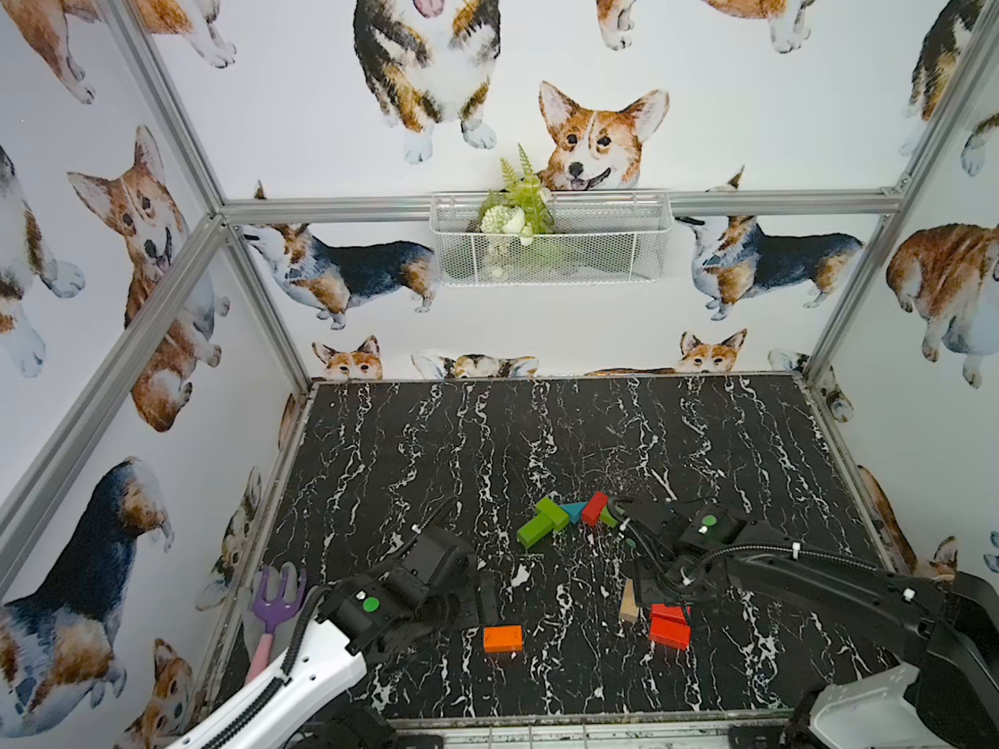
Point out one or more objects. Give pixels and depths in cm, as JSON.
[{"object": "upper green block", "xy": [553, 513], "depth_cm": 99.0}, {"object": "orange block", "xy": [498, 639], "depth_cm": 85.1}, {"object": "teal triangle block", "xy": [573, 510], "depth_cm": 99.1}]
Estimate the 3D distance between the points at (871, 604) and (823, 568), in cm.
4.8
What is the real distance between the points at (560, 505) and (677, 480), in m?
0.242
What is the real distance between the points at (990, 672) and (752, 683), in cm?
44.1
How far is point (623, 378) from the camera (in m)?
1.258
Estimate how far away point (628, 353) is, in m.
1.245
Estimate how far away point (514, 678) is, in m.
0.832
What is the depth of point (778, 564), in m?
0.529
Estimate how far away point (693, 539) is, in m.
0.581
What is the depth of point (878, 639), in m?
0.479
